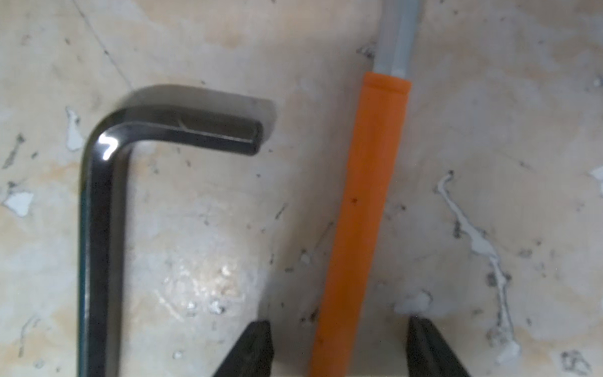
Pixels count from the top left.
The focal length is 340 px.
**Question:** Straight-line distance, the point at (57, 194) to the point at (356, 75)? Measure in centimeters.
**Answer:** 8.0cm

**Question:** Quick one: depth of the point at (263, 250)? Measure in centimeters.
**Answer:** 9.0cm

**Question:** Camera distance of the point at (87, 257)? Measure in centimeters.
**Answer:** 9.1cm

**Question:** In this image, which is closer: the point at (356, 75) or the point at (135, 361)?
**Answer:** the point at (356, 75)

